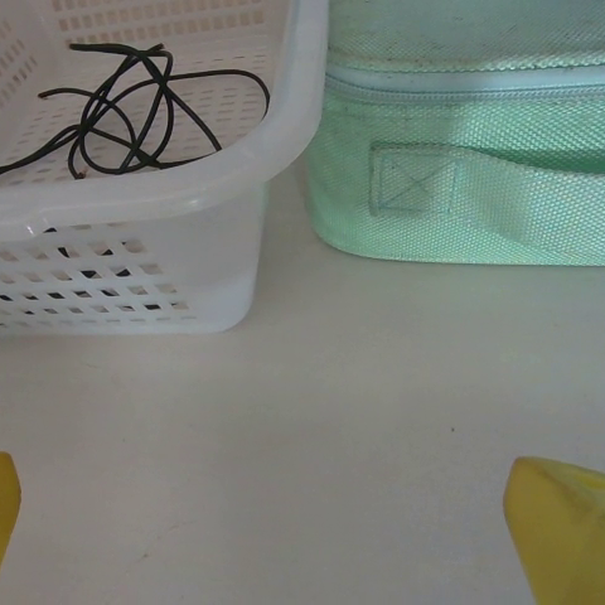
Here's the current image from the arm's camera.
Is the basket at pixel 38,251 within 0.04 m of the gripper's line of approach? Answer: Nope
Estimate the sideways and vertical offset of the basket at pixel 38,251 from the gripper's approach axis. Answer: Left by 66 mm; up by 21 mm
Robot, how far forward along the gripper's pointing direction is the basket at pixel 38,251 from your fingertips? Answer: 66 mm
